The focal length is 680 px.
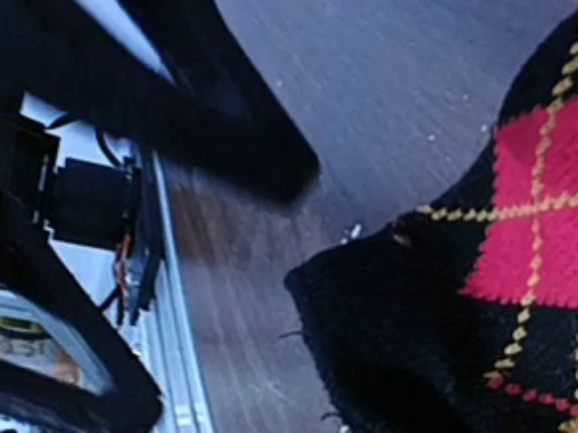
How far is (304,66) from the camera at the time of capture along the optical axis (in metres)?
0.236

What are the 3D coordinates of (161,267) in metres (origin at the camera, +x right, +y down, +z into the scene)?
(-0.081, 0.032, 0.422)

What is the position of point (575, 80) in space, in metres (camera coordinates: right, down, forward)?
(0.043, -0.020, 0.094)

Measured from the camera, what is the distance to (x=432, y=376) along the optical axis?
0.375ft

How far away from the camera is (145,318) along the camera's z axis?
0.438 meters

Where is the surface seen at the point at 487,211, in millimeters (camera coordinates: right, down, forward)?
(34, -1, 113)

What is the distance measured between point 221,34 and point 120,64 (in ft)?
0.086

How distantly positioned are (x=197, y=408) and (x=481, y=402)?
0.704 feet

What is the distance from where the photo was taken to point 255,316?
0.243 meters

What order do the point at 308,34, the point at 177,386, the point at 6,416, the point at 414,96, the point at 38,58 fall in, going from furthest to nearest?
the point at 177,386 > the point at 308,34 > the point at 414,96 > the point at 6,416 > the point at 38,58

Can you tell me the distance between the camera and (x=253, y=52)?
1.015ft

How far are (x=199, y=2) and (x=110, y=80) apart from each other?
31 mm

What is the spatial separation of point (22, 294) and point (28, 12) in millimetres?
99

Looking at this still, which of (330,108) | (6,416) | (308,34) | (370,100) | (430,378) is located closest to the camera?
(430,378)

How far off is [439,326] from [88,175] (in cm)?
39.8

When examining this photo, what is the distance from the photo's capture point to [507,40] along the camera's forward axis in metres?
0.127

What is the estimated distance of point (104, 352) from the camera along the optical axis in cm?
15.6

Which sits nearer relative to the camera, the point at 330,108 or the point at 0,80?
the point at 0,80

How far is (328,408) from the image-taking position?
17.7 cm

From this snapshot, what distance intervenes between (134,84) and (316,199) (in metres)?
0.120

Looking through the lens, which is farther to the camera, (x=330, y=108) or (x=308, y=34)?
(x=308, y=34)

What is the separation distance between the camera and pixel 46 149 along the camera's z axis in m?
0.457

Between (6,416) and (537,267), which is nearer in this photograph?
(537,267)
